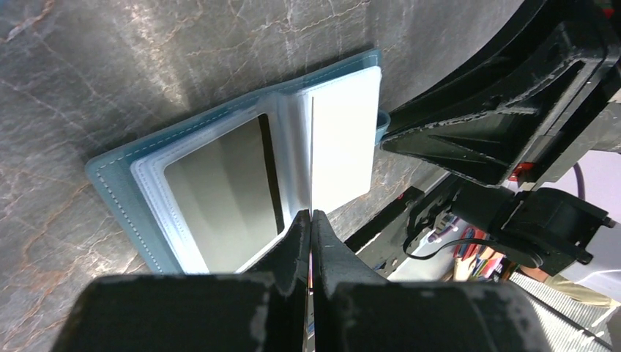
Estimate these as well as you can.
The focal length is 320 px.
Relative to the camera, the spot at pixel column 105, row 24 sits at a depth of 10.0cm.
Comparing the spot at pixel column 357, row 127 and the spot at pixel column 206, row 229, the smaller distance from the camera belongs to the spot at pixel column 206, row 229.
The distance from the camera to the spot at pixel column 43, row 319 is 13.3cm.
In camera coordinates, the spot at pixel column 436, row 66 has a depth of 25.0cm.
